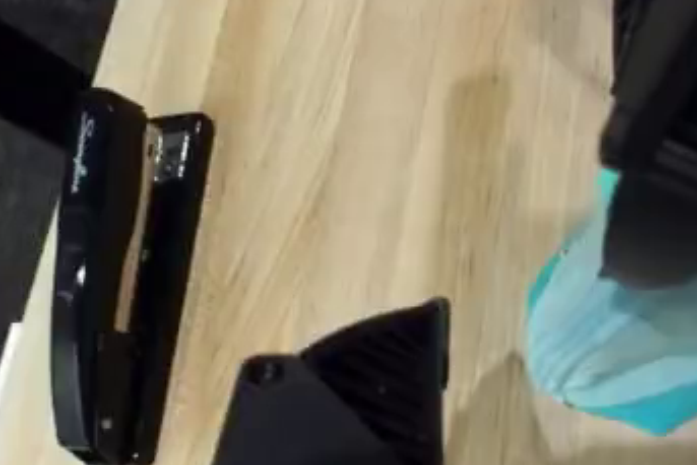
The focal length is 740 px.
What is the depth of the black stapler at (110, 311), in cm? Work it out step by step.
Actual size ≈ 16.9 cm
Opposite edges: (83, 462), (146, 115)
Size in pixels = √((146 - 83)² + (462 - 115)²) = 353 px
Distance from the camera = focal length × actual size / size in pixels = 740 × 16.9 / 353 = 35.4 cm
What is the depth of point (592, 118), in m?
0.320
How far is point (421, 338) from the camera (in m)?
0.178
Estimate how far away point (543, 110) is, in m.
0.330
